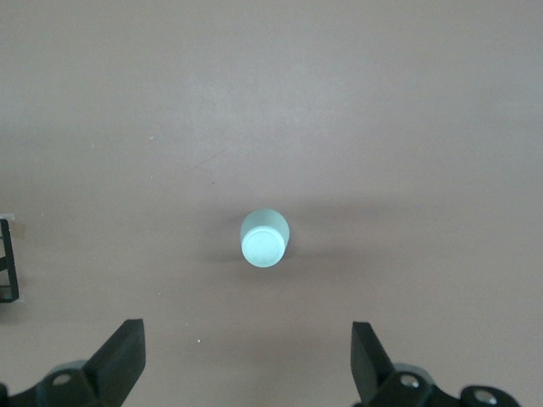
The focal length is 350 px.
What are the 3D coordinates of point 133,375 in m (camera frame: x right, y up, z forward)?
(-0.054, -0.068, 0.138)

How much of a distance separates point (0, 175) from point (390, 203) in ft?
1.940

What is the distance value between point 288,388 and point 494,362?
33.7 cm

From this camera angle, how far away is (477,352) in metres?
0.563

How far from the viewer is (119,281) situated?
1.816 ft

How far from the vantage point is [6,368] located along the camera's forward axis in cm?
57.6

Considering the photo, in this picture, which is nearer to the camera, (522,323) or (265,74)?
(265,74)

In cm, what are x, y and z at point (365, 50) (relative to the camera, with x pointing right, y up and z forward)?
(13.4, 21.9, 49.7)

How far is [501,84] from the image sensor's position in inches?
19.74

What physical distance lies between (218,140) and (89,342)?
0.388 meters

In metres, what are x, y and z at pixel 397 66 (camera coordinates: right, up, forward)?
(0.180, 0.197, 0.500)

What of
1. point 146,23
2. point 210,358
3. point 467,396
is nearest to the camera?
point 467,396

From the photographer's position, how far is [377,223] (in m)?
0.534

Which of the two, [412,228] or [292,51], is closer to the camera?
[292,51]

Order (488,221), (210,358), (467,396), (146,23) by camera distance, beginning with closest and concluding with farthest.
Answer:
1. (467,396)
2. (146,23)
3. (488,221)
4. (210,358)

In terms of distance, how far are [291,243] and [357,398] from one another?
11.27 inches

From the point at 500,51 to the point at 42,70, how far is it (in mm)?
661

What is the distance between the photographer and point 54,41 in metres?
0.501

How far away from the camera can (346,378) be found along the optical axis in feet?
1.877

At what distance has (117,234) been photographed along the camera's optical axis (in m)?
0.543

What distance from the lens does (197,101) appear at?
511 mm

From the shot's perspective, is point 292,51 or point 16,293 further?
point 16,293

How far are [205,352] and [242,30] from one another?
0.496m
